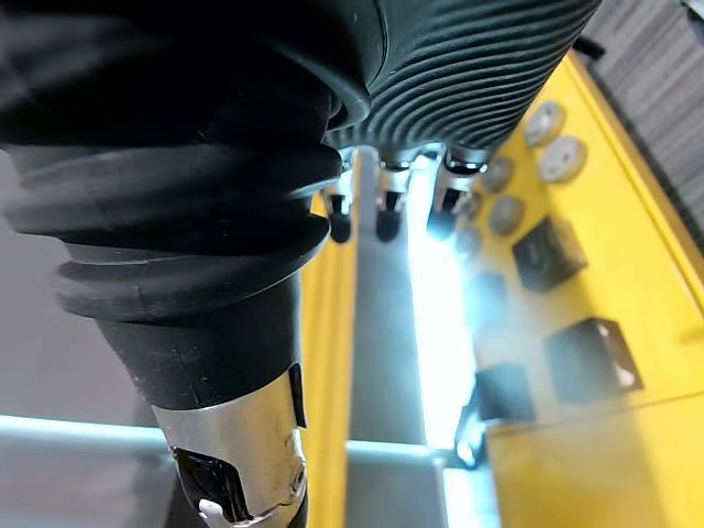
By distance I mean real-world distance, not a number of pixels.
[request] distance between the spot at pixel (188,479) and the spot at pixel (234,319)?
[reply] About 4.5 cm apart.
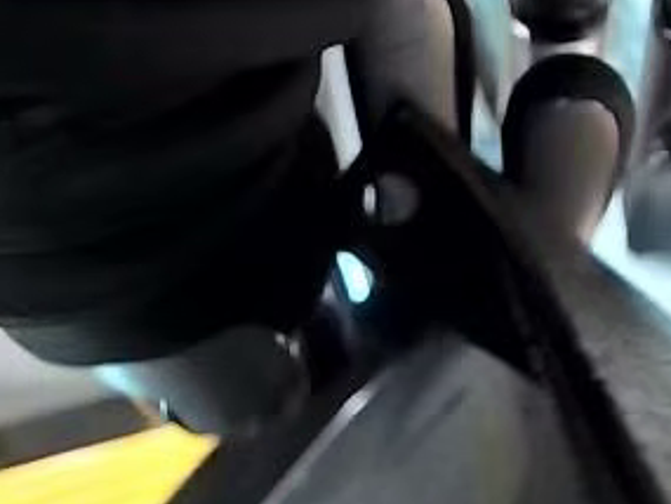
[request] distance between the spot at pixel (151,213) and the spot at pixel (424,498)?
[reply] About 3.9 cm apart.
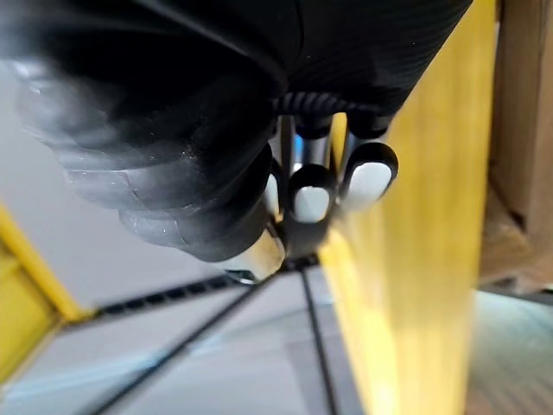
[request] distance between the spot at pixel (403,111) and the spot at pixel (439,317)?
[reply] About 18.0 cm apart.
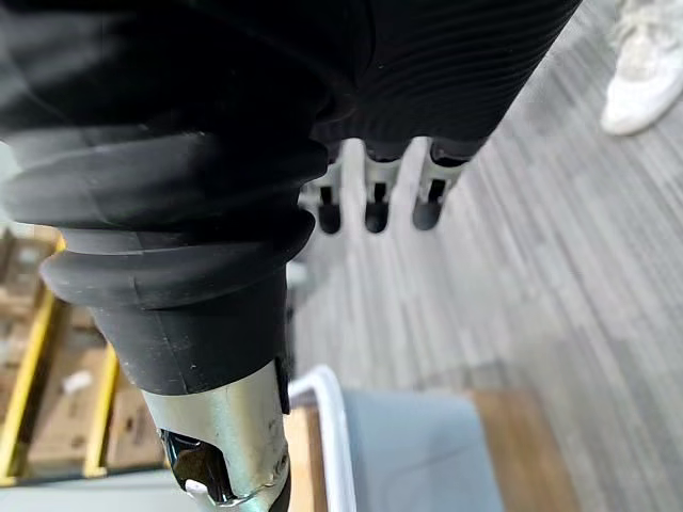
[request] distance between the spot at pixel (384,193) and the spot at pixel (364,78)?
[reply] About 8.9 cm apart.
